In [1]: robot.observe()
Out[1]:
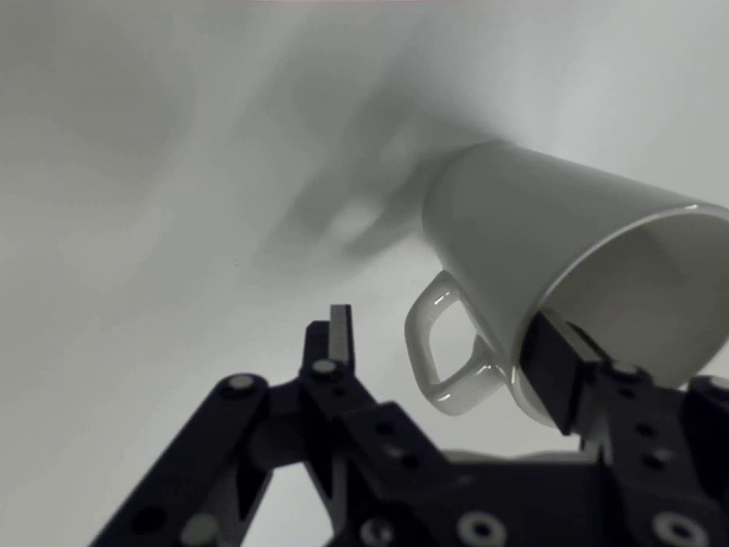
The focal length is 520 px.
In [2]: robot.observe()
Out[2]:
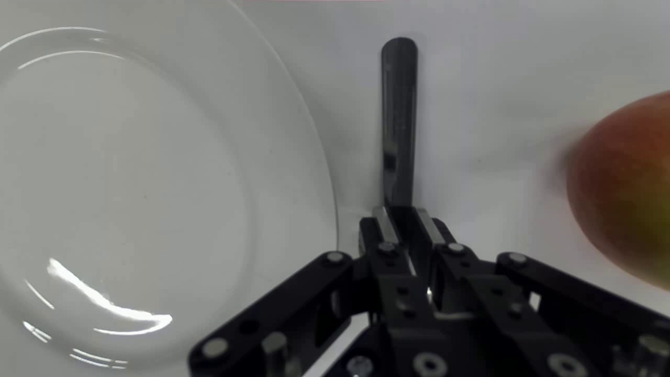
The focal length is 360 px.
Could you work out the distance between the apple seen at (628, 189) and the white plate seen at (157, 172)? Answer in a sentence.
It comes to 19.5 centimetres.
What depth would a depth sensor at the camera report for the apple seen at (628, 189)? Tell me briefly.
Somewhere near 10.9 centimetres.
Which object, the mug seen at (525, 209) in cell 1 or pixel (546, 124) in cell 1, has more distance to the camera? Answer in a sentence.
The more distant is pixel (546, 124) in cell 1.
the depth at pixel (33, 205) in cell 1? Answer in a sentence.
I'd estimate 19.6 centimetres.
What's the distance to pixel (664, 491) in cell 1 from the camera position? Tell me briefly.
Looks like 8.0 centimetres.
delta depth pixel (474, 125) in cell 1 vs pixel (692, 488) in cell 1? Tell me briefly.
by 15.9 centimetres
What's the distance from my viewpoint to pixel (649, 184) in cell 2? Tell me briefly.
10.4 centimetres.
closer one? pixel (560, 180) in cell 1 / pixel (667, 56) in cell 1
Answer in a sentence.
The nearer one is pixel (560, 180) in cell 1.
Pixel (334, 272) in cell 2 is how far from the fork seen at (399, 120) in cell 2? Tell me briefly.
Roughly 8.3 centimetres.
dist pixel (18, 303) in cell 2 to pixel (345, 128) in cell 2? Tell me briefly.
Somewhere around 21.3 centimetres.
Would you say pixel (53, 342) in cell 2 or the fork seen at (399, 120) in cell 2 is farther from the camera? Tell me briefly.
Pixel (53, 342) in cell 2, by depth.
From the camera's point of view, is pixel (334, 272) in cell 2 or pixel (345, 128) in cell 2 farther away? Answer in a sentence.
That would be pixel (345, 128) in cell 2.
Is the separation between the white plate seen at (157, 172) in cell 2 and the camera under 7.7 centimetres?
No.
